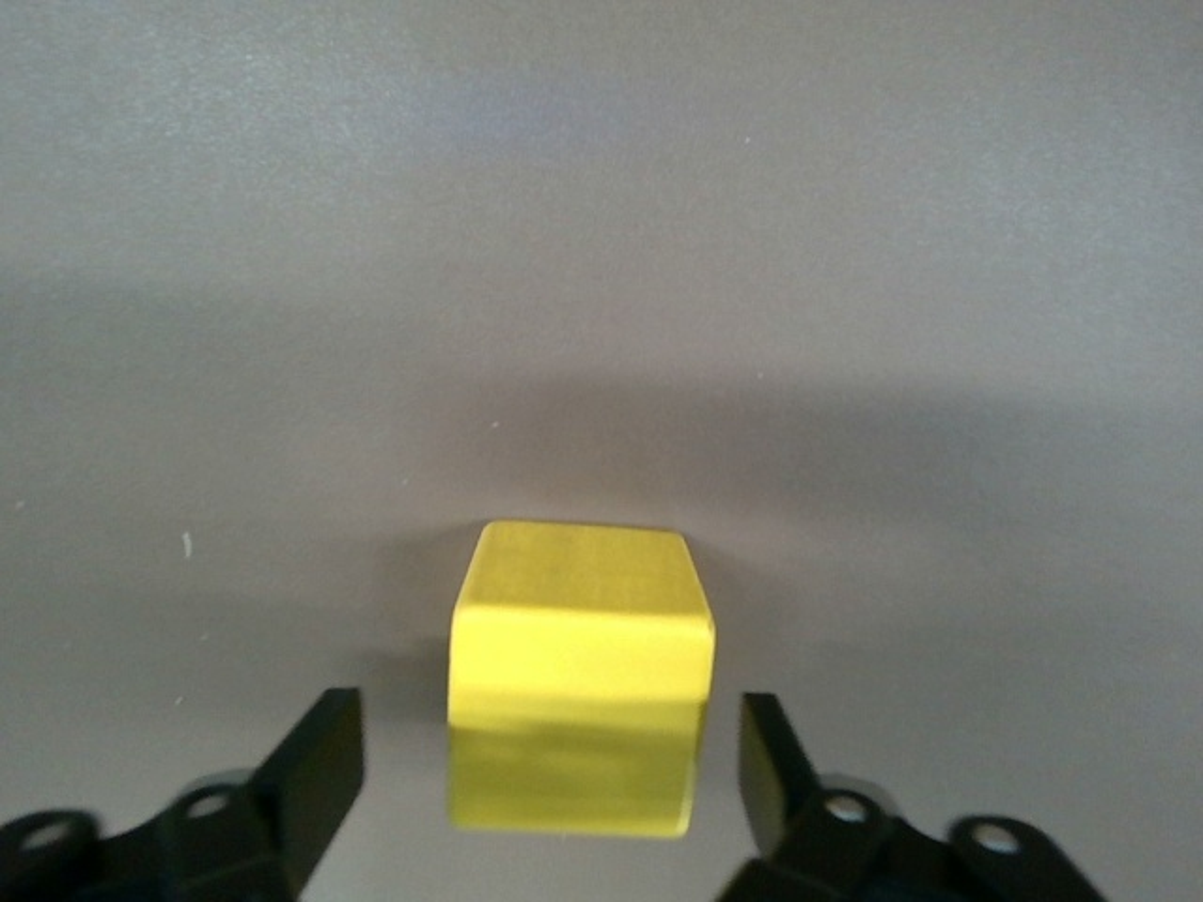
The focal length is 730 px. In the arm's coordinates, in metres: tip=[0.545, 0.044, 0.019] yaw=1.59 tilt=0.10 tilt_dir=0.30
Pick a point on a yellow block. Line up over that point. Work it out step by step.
Yellow block: at (581, 647)
Going straight down, the gripper lands at: (558, 718)
Offset right in the image ~ 0.007 m
Offset up in the image ~ 0.029 m
Image right, in the arm's axes = (cos(yaw), sin(yaw)) = (cos(1.59), sin(1.59)) = (-0.019, 1.000)
Image up, in the arm's axes = (-sin(yaw), cos(yaw)) = (-1.000, -0.019)
Move = offset right * image right + offset up * image up = 0.007 * (-0.019, 1.000) + 0.029 * (-1.000, -0.019) = (-0.029, 0.006) m
Target = tip + move = (0.545, 0.044) + (-0.029, 0.006) = (0.516, 0.050) m
Distance to move = sqrt((-0.029)**2 + 0.006**2) = 0.030 m
Lined up before the move (within 0.02 m)? 0.030 >= 0.02, so no
